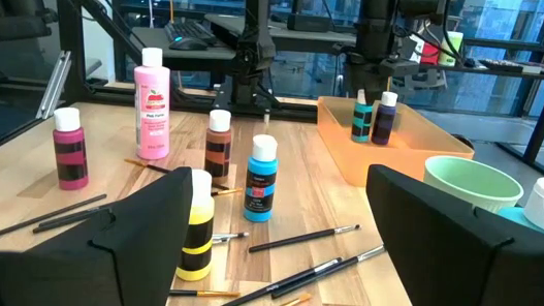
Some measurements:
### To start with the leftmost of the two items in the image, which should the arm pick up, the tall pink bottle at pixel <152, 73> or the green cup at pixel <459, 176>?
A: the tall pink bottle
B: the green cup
A

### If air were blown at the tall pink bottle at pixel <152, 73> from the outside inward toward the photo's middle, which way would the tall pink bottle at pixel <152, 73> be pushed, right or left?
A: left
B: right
B

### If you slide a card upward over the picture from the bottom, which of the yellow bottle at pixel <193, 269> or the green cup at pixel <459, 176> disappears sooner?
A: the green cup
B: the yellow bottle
B

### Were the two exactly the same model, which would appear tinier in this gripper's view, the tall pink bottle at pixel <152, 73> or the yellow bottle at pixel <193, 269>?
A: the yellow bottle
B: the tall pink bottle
B

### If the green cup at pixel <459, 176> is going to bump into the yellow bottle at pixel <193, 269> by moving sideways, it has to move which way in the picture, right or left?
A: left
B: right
A

